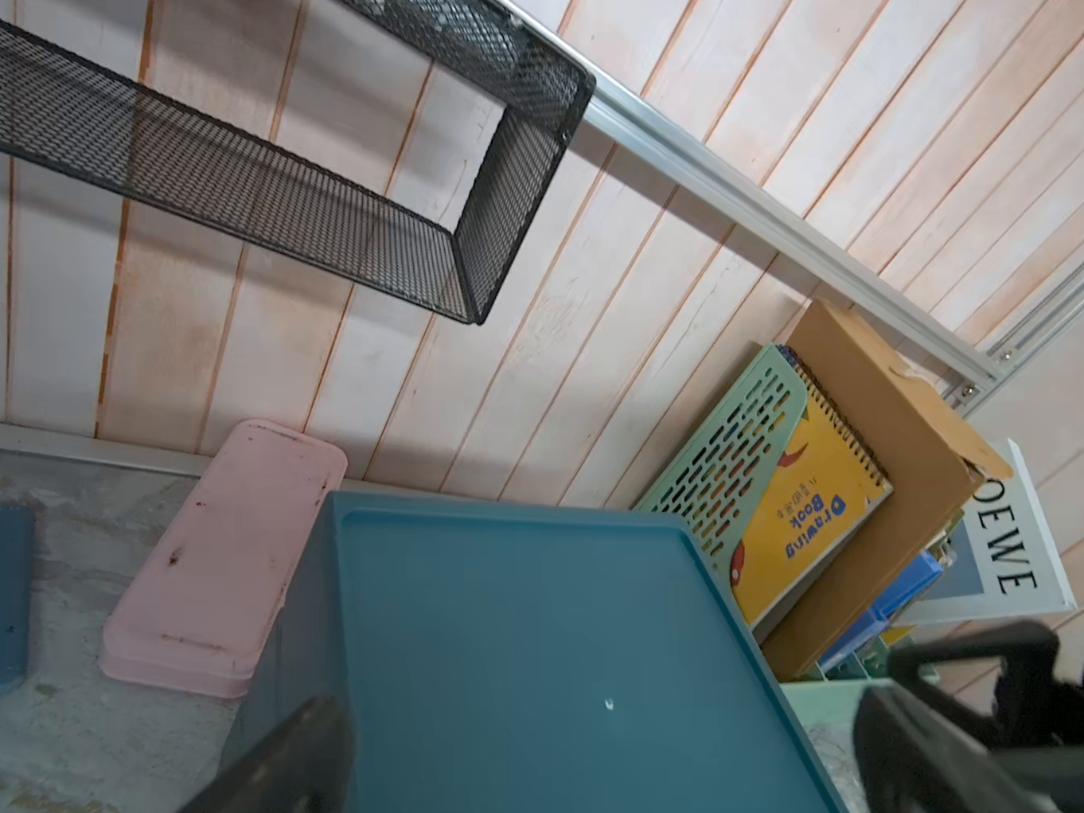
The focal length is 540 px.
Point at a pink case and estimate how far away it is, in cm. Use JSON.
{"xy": [189, 625], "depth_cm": 32.0}
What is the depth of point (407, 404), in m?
0.499
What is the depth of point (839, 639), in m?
0.518
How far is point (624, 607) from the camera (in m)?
0.249
